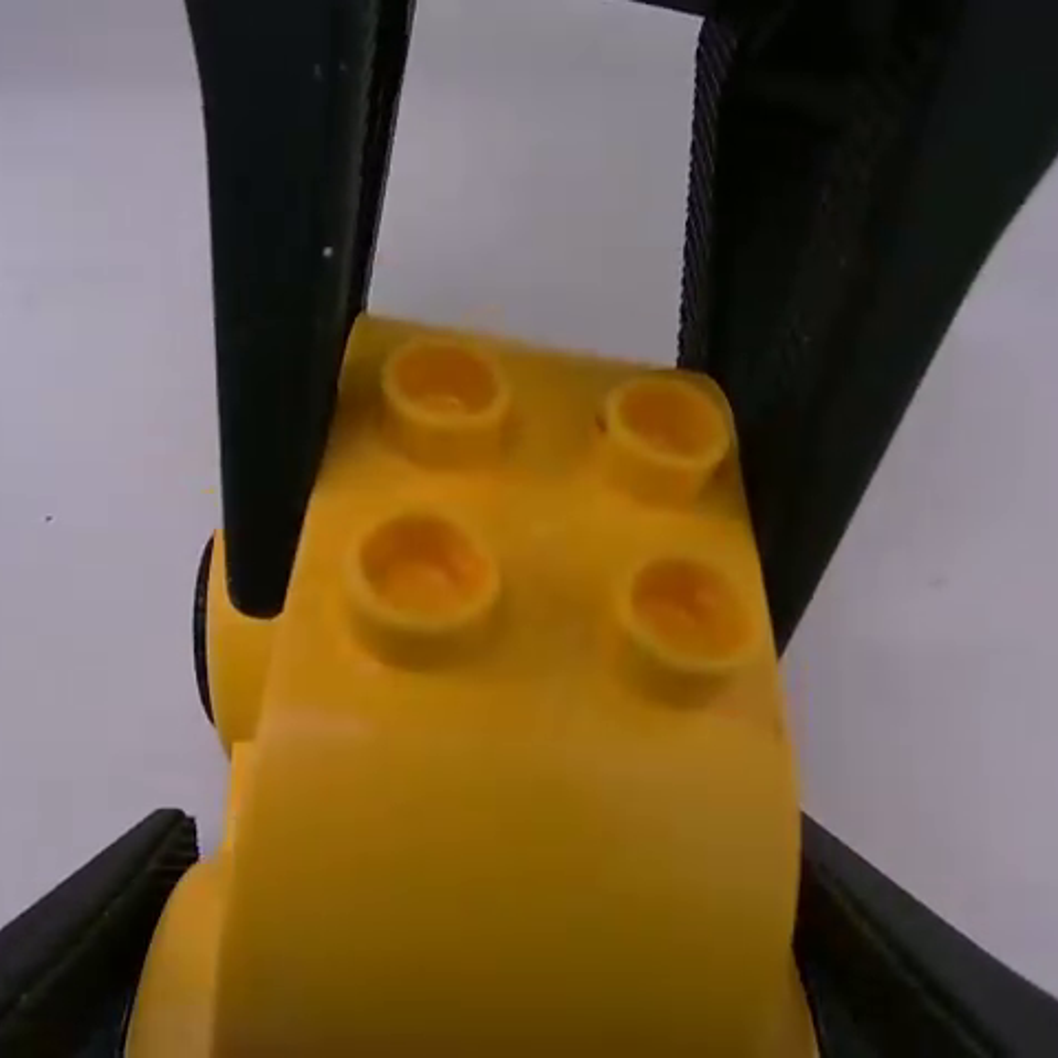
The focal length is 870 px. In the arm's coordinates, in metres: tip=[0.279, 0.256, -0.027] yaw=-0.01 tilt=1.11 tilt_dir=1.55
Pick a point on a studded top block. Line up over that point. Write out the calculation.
Studded top block: pixel (516, 664)
Where the gripper would land: (469, 856)
Gap right in the picture ≈ 0.003 m
Gap up in the picture ≈ -0.005 m (as if seen from straight overhead; perspective puts the point's pixel above the landing spot)
Picture right, in the arm's axes = (cos(yaw), sin(yaw)) = (cos(-0.01), sin(-0.01)) = (1.000, -0.010)
Picture up, in the arm's axes = (-sin(yaw), cos(yaw)) = (0.010, 1.000)
Move = gap right × picture right + gap up × picture up = 0.003 × (1.000, -0.010) + (-0.005) × (0.010, 1.000) = (0.003, -0.005) m
New position = tip + move = (0.279, 0.256) + (0.003, -0.005) = (0.282, 0.251) m
Length of the move = √(0.003² + (-0.005)²) = 0.006 m
Lined up already (within 0.02 m)? 0.006 < 0.02, so yes
